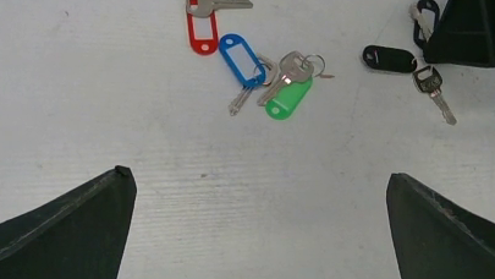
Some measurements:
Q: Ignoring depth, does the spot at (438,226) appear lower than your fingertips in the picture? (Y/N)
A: Y
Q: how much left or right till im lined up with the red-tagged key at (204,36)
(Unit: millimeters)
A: 51 to the left
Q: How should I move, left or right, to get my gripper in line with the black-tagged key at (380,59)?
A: right
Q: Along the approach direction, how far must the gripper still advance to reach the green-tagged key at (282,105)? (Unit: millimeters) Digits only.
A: 162
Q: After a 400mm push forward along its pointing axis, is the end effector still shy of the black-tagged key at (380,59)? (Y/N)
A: N
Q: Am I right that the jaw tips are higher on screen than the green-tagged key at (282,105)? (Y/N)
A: N
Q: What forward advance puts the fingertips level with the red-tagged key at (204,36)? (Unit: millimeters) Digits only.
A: 205
